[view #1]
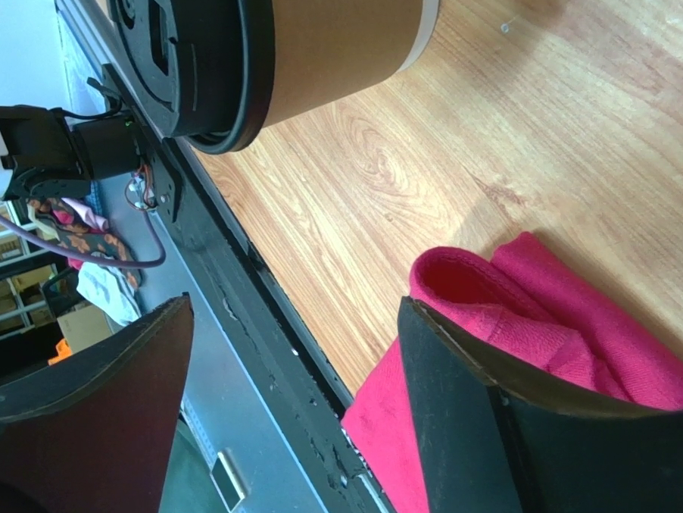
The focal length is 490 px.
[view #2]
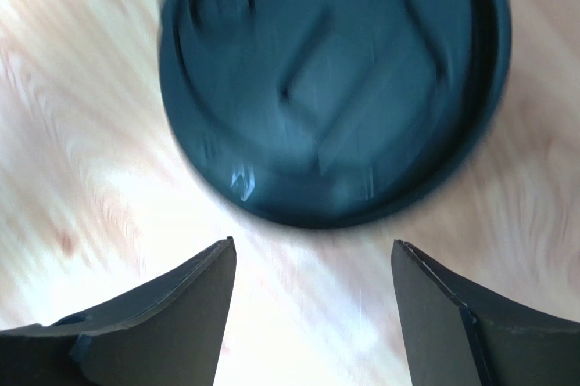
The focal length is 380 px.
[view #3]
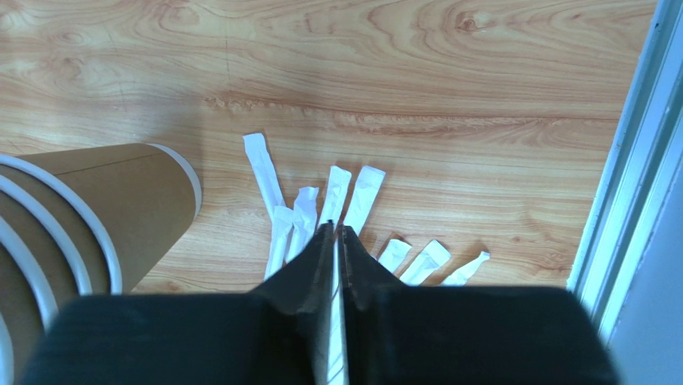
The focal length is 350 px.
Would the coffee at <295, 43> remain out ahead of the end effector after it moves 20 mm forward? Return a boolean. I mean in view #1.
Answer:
true
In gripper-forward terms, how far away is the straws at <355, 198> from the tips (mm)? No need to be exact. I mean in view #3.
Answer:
Something like 46 mm.
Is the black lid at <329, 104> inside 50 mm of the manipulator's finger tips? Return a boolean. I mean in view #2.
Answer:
false
